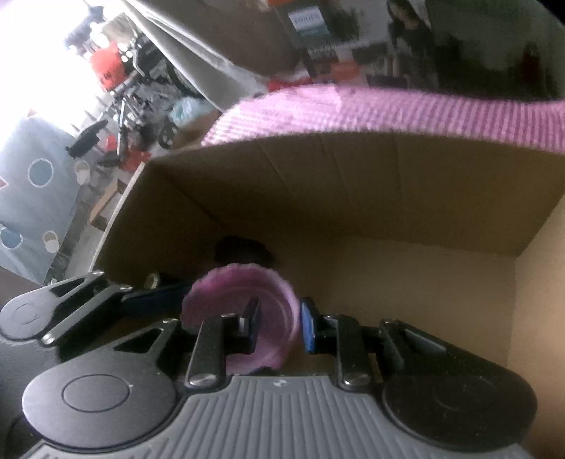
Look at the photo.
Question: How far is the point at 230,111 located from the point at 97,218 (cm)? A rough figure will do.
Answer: 128

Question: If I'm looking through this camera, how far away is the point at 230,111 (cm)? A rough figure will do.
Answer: 39

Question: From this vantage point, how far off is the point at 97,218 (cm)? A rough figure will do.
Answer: 124

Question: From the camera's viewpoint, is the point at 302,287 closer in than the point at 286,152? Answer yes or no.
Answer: no

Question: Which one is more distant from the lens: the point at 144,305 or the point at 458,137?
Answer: point at 144,305

